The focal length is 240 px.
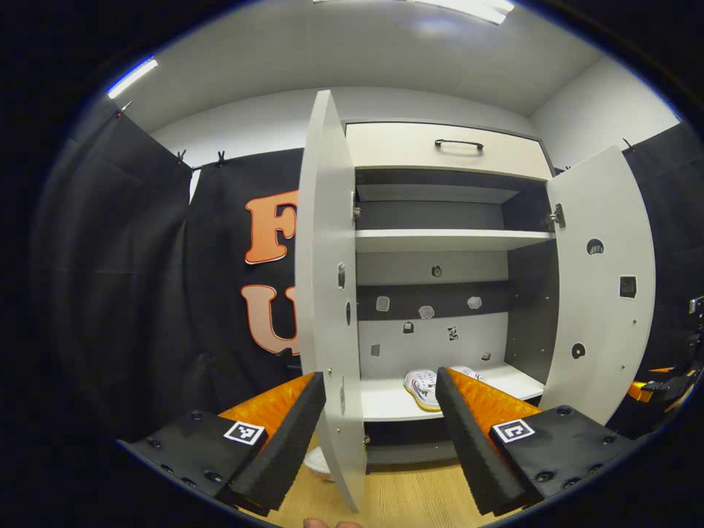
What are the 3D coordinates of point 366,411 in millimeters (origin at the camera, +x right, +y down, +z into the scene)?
(23, 400, 461)

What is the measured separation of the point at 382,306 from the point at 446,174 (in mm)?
485

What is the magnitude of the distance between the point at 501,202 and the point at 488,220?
87mm

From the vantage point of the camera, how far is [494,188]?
533mm

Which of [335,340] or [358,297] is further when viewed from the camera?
[358,297]

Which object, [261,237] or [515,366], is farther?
[261,237]

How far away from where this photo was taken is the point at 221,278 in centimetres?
89.5

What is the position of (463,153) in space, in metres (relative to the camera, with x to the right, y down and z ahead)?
(0.252, -0.296, 0.445)

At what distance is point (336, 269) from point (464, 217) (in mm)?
595

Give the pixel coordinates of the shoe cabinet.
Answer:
[446,242]

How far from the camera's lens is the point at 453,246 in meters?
0.61

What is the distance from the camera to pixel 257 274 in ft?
2.85

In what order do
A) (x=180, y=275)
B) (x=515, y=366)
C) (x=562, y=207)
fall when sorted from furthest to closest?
(x=180, y=275) > (x=515, y=366) > (x=562, y=207)

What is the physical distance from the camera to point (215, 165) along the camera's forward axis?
37.90 inches

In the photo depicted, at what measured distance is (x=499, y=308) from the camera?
0.67 m

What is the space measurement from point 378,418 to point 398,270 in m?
0.50

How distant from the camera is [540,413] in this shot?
54mm

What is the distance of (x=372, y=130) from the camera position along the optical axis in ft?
1.59
